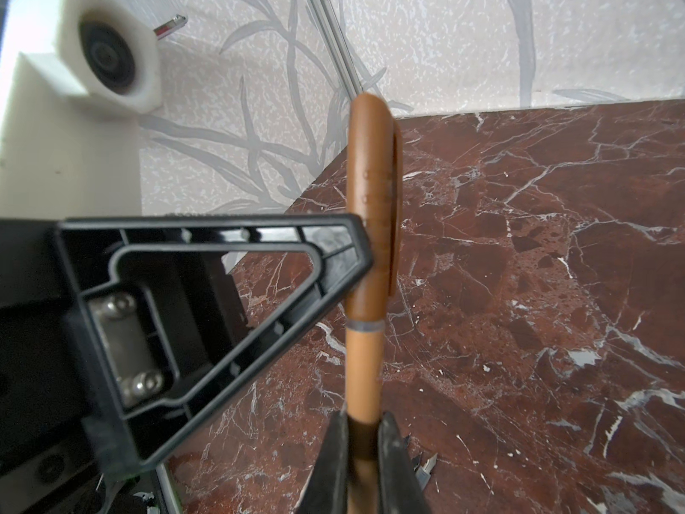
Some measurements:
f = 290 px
Which is closer to where the photo was taken from, the brown pen at (361, 369) or the spot at (574, 109)? Reply in plain English.
Measured from the camera, the closer of the brown pen at (361, 369) and the spot at (574, 109) is the brown pen at (361, 369).
distance from camera to the spot at (542, 491)? Measure in inches. Reply in plain English.
The camera is separated from the spot at (542, 491) by 7.9 inches.
Tell me the distance between the camera and the spot at (303, 163). Measure in inches. Reply in plain English.
The spot at (303, 163) appears at a camera distance of 28.0 inches.
